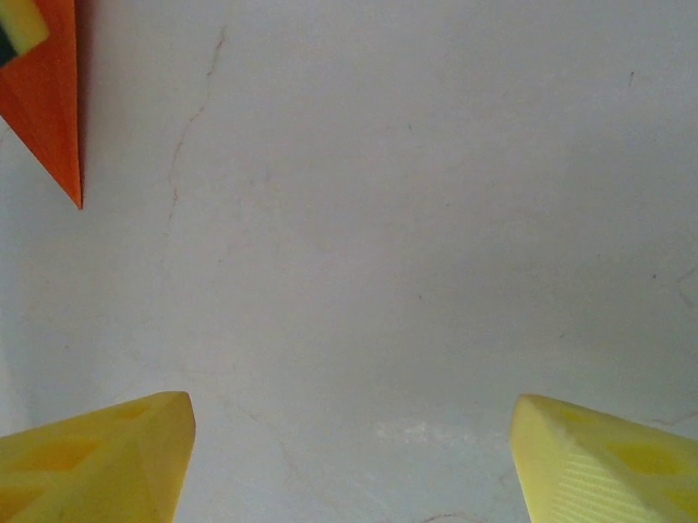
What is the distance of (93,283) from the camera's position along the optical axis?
22.6 cm

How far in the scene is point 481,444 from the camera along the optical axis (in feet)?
0.415

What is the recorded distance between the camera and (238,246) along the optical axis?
164mm

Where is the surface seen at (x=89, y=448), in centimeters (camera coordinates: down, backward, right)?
(3.1, -7.1, -4.3)

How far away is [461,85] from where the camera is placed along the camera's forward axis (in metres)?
0.112

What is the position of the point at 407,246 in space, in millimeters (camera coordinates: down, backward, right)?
(-4, -128, 18)

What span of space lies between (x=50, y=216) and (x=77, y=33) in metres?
0.099

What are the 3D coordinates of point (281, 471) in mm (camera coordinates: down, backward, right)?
(85, -174, -26)

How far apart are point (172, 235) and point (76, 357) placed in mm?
126

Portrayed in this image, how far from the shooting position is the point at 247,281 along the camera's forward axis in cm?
16.5

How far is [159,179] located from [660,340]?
0.182 m

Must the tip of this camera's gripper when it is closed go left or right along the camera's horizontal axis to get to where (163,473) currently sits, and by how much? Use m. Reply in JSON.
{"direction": "left", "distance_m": 0.037}

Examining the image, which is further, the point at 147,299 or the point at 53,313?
the point at 53,313

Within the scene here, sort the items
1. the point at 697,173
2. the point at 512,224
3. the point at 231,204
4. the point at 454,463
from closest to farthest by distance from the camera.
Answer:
the point at 697,173
the point at 512,224
the point at 454,463
the point at 231,204

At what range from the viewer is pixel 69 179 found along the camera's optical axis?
209 mm

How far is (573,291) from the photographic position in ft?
0.350

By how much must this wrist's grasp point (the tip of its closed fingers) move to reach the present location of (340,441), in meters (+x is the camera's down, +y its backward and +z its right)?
(0.032, -0.061, -0.004)

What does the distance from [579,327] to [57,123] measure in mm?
226

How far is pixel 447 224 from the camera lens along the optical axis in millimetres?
120

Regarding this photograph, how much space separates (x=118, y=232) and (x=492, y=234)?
174 millimetres

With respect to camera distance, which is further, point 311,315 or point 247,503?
point 247,503

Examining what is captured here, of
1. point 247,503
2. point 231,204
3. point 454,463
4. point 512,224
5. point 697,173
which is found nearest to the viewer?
point 697,173

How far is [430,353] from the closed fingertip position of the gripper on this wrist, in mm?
44

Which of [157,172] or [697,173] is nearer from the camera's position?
[697,173]

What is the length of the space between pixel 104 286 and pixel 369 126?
17.0 cm

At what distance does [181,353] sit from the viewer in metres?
0.196

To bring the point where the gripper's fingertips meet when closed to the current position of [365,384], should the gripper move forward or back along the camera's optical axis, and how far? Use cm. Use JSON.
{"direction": "forward", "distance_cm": 5.1}
